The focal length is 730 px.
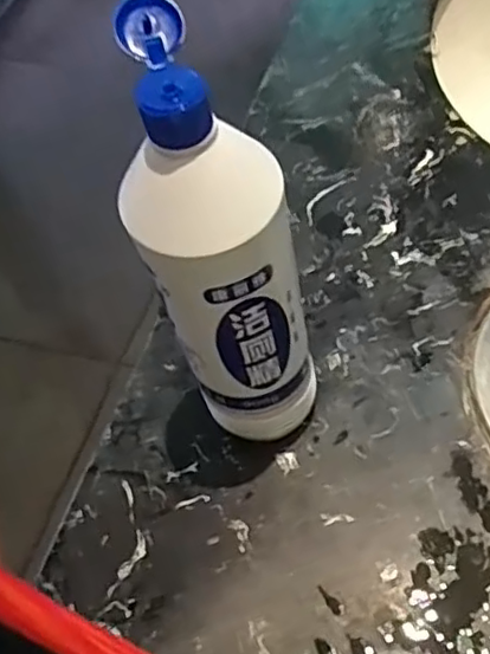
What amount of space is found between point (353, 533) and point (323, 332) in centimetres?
15.5

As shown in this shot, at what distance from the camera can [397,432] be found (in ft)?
1.61

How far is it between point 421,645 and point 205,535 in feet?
0.50

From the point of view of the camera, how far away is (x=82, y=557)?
1.567 feet

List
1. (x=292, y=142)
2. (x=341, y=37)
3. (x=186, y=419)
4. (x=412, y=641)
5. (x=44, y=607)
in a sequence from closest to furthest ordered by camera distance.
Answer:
(x=44, y=607), (x=412, y=641), (x=186, y=419), (x=292, y=142), (x=341, y=37)

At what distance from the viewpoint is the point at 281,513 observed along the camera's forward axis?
469 millimetres

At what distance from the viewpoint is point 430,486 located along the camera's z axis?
46.6 cm

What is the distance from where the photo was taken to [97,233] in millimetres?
1622

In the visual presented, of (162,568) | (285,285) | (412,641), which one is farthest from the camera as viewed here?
(162,568)

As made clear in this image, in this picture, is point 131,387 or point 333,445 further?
point 131,387

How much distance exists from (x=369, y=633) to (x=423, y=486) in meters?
0.10

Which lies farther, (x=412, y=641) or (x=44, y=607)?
(x=412, y=641)

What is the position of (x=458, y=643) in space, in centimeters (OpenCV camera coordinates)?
(12.8, 19.0, 41.3)

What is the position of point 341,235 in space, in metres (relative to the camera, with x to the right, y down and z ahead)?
(0.079, -0.072, 0.584)

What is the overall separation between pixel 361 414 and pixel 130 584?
0.19m

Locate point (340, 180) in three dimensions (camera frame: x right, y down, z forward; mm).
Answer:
(82, -124, 621)

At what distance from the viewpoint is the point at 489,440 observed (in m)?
0.47

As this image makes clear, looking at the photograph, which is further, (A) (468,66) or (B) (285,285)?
(A) (468,66)

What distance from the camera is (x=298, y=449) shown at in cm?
49.3

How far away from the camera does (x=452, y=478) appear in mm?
466

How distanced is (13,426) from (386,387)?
1.03 metres

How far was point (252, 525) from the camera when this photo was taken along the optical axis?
46.9 cm

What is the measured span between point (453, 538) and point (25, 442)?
3.598ft
